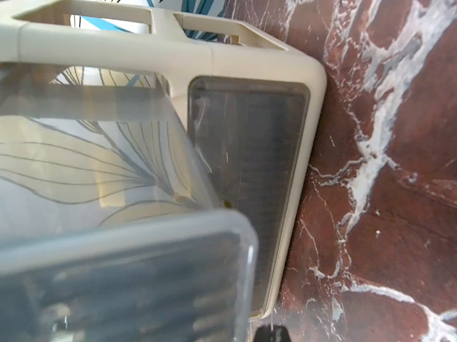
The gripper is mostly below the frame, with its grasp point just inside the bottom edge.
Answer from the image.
Q1. Left or right of the gripper: the beige organiser at (x=245, y=87)? Format: JSON
A1. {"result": "left"}

Q2. please estimate depth for the beige organiser at (x=245, y=87)
Use m. Roughly is fine. Format: JSON
A2. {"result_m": 0.15}

